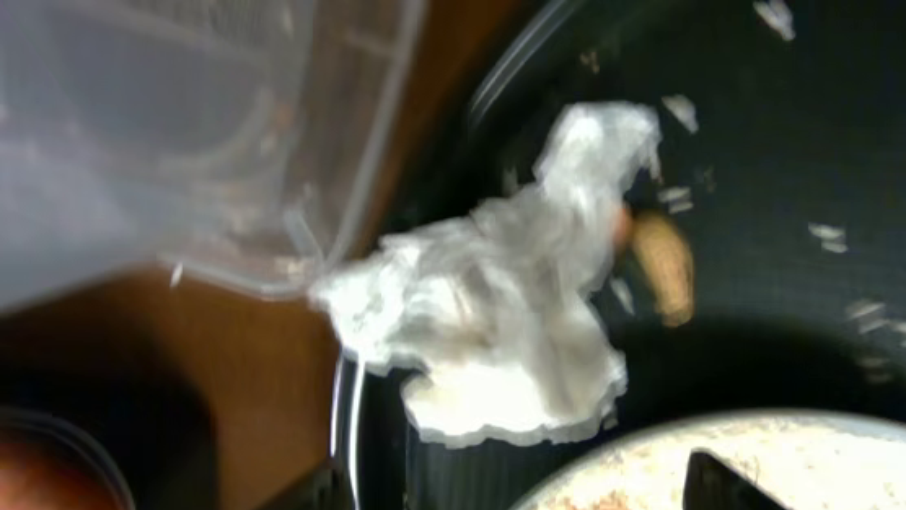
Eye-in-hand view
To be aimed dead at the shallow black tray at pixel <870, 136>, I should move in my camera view up.
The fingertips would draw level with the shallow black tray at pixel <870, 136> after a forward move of 58 millimetres.
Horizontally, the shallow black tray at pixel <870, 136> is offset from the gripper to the right.
